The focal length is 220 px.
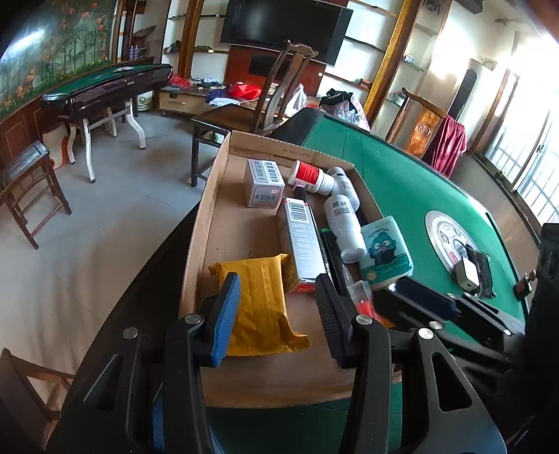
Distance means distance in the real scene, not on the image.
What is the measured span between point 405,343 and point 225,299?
8.1cm

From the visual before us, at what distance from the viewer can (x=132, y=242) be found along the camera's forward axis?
38.93 inches

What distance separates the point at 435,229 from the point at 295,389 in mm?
393

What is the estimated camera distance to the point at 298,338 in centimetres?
13.0

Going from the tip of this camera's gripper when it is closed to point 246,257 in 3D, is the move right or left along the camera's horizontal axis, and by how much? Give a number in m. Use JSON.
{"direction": "left", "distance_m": 0.028}

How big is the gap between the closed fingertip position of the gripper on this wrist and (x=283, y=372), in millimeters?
76

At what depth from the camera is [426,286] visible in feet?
0.425

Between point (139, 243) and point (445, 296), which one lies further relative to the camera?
point (139, 243)

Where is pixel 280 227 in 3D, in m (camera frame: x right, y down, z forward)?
(0.003, -0.001, 0.219)

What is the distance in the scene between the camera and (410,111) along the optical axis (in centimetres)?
107.3

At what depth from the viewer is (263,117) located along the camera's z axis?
3.444 feet

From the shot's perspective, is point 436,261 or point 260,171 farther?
point 436,261

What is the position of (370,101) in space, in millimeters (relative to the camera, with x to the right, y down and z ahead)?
(957, -1295, 1773)

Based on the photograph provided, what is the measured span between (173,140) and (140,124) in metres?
0.663

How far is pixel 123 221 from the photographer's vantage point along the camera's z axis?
3.456 ft

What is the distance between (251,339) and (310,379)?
6.4 centimetres

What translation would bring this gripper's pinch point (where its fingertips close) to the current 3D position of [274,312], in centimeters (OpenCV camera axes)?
(-0.1, 2.2, 0.8)

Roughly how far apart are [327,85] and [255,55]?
0.866 meters

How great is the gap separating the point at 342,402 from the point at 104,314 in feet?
3.449

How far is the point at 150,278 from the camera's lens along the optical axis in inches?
6.59

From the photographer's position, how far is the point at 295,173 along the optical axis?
26.5cm

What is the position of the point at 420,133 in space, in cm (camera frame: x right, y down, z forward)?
(92.5, -60.8, 105.9)

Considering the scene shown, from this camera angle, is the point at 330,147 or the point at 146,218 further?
the point at 146,218

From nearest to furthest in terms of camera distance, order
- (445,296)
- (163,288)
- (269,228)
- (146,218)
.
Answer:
(445,296), (163,288), (269,228), (146,218)

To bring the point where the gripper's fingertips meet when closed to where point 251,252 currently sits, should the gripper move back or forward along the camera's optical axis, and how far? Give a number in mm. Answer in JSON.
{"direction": "forward", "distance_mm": 70}

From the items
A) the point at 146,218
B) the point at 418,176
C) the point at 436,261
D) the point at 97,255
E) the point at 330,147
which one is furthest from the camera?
the point at 146,218

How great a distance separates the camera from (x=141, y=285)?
15.9cm
